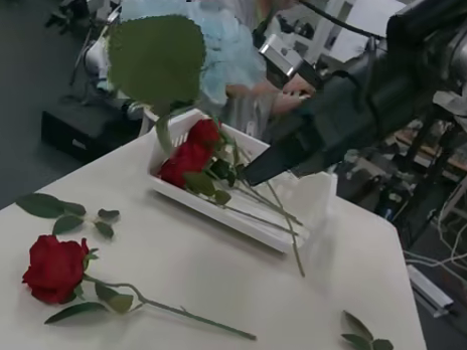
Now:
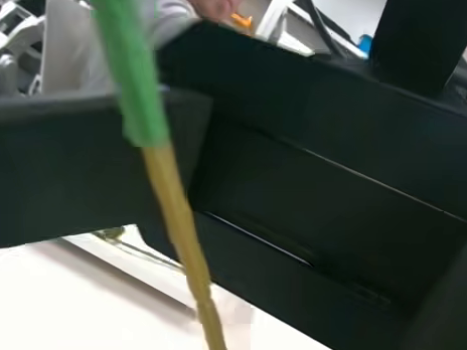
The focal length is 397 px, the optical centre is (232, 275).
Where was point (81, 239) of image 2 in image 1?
[200, 206]
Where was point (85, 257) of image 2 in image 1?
[203, 219]
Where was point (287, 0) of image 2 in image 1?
out of view
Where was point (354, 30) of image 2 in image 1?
out of view
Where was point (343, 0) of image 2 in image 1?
out of view
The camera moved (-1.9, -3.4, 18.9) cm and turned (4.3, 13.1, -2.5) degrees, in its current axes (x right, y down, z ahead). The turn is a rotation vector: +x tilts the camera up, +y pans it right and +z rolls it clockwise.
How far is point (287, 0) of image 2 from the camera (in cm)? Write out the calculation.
In image 1: out of view, so can't triangulate
Depth ≈ 478.8 cm
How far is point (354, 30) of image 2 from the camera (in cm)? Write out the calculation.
In image 1: out of view, so can't triangulate
Depth ≈ 477.9 cm
